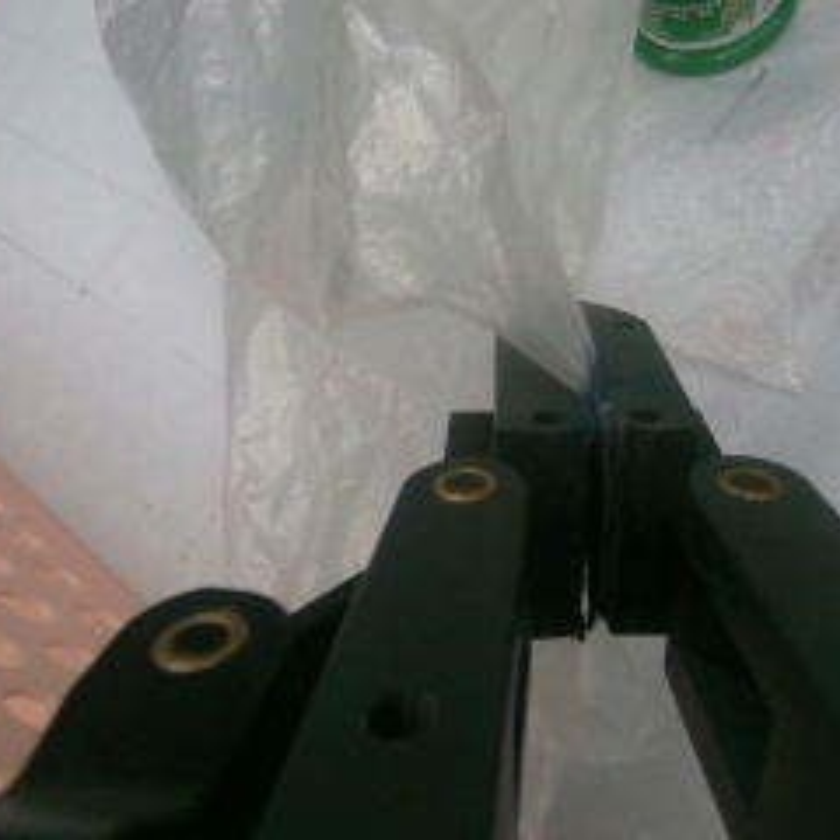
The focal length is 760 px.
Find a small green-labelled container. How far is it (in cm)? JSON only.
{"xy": [701, 36], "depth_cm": 16.1}
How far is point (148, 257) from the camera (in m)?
0.202
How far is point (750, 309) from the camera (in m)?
0.146
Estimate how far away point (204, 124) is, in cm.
17.1
